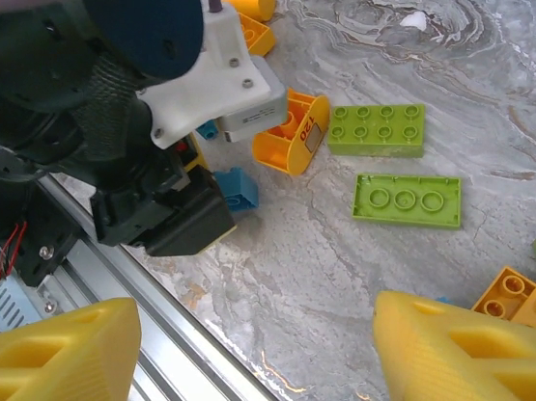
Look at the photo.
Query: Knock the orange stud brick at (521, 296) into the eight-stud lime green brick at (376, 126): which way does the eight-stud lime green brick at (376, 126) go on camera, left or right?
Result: Left.
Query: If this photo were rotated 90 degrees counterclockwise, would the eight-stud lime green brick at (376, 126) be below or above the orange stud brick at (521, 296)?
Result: Below.
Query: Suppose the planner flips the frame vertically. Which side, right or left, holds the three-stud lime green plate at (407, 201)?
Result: Right.
